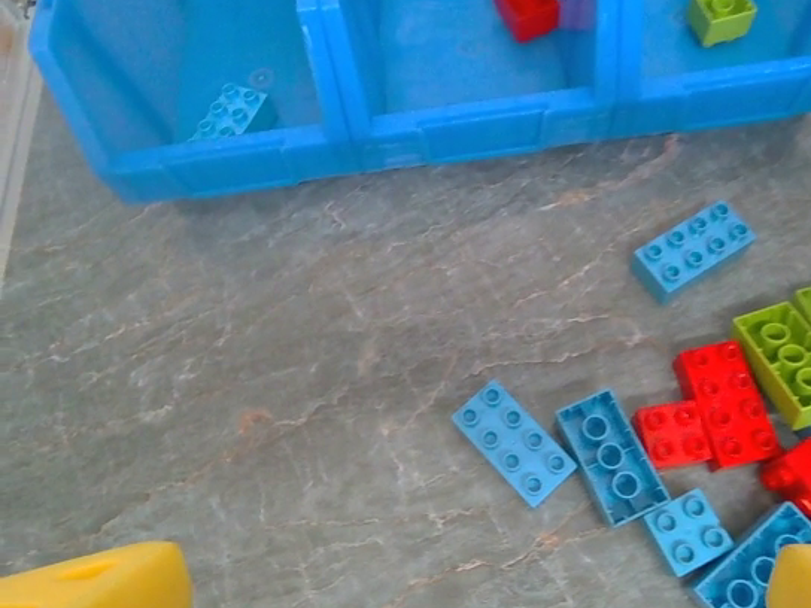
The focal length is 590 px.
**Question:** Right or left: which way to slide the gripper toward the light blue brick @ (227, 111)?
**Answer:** left

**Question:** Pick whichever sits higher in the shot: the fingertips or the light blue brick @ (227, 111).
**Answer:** In the shot, the light blue brick @ (227, 111) appears higher than the fingertips.

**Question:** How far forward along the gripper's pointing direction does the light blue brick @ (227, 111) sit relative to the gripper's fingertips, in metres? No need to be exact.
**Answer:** 0.35 m along the approach axis.

